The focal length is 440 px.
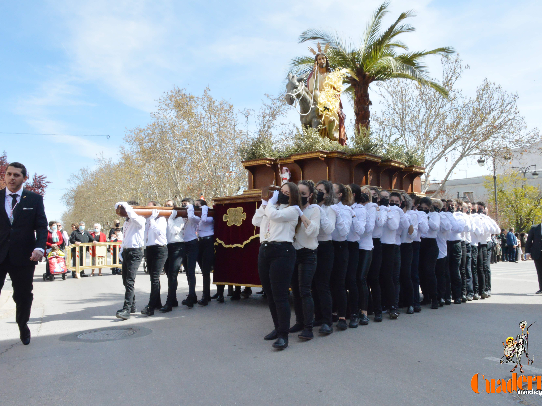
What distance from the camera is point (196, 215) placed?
331 inches

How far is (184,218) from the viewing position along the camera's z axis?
27.1ft

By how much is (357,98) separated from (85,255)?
11.2 metres

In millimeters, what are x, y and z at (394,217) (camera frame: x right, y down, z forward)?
(1884, 225, 6720)

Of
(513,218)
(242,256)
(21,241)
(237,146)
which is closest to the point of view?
(21,241)

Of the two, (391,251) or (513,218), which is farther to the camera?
(513,218)

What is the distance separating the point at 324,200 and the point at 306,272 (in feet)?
3.39

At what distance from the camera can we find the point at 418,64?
13.9 meters

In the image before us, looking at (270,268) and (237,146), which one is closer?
(270,268)

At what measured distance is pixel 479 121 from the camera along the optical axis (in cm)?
2069

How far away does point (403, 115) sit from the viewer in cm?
2151

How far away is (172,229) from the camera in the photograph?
26.3ft

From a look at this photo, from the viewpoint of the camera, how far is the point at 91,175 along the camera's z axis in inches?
1914

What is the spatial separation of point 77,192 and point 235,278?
47.9 metres

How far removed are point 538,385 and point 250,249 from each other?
203 inches

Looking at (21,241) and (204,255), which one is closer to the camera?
(21,241)

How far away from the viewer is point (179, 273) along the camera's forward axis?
1696 centimetres

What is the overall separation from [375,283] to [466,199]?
13.8 feet

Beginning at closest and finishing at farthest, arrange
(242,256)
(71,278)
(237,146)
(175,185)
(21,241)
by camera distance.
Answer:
(21,241)
(242,256)
(71,278)
(237,146)
(175,185)

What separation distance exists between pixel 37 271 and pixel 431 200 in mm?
16688

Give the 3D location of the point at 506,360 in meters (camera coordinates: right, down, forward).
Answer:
(2.35, 1.58, 4.39)

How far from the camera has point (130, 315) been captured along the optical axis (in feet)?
23.8

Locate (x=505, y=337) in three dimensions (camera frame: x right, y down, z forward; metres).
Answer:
(2.95, 1.70, 5.53)
